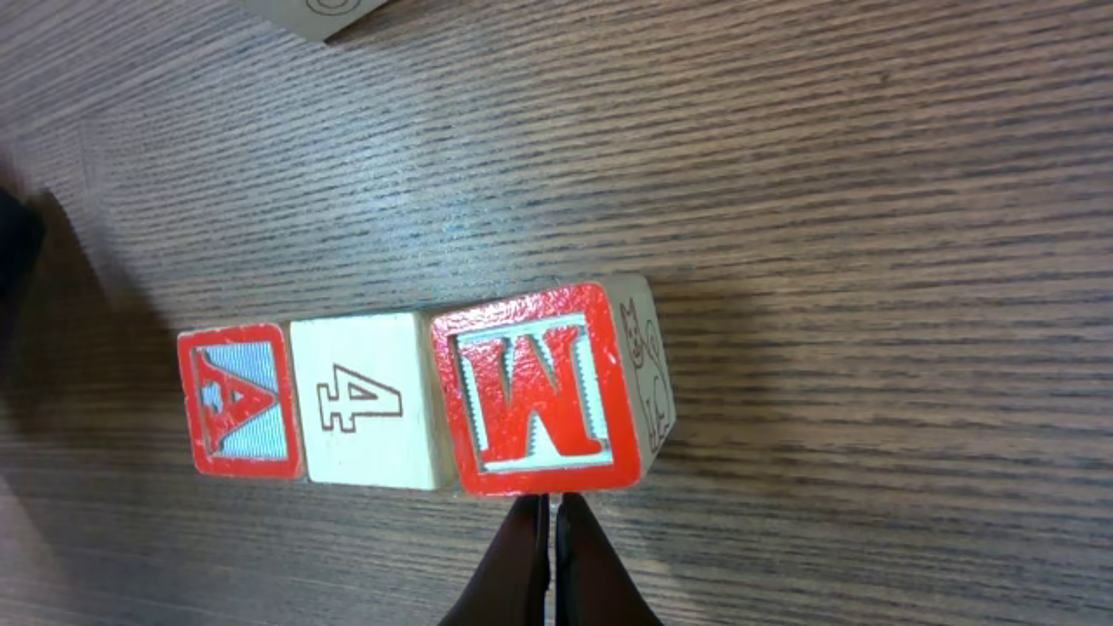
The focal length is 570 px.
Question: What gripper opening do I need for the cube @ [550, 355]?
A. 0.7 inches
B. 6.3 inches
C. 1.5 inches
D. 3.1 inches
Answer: C

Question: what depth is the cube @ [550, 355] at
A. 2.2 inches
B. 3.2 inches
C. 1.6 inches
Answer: B

